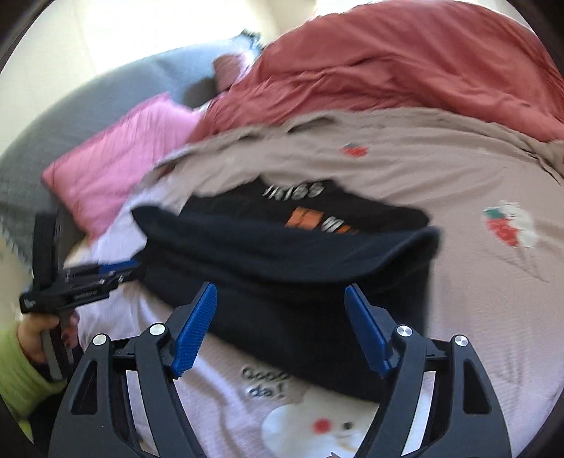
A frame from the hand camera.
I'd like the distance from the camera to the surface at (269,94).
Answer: 537 mm
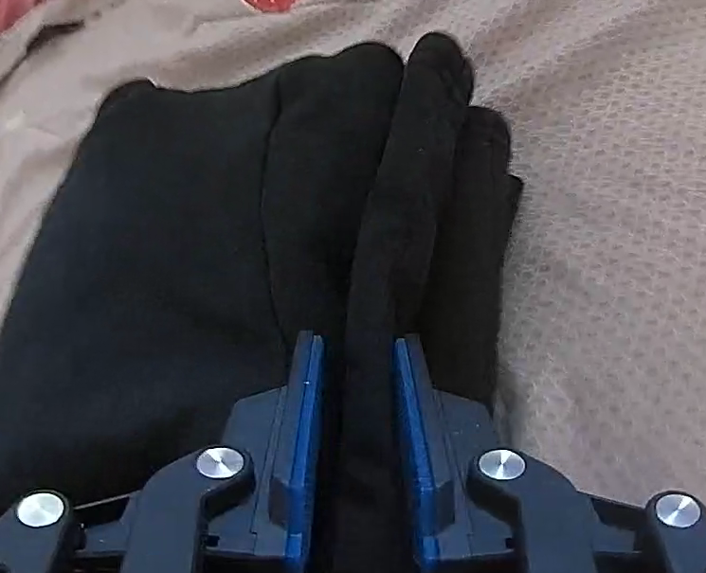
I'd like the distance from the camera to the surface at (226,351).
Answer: 151 mm
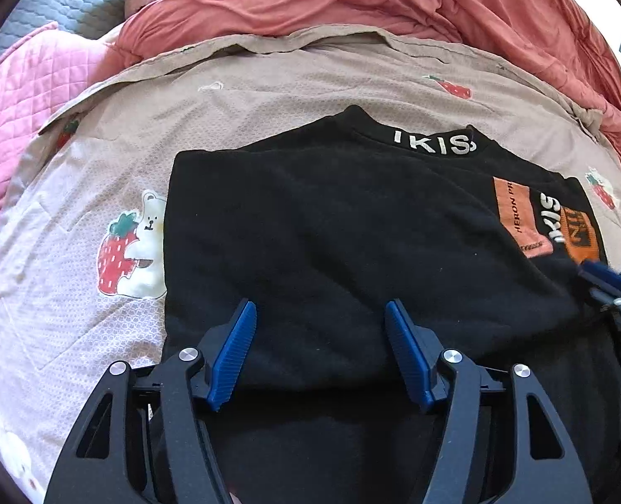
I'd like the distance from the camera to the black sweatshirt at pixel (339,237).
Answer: 122 mm
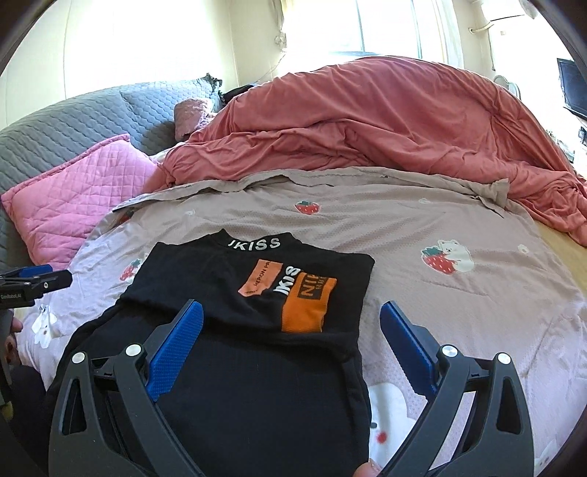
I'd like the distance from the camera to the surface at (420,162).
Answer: 500 mm
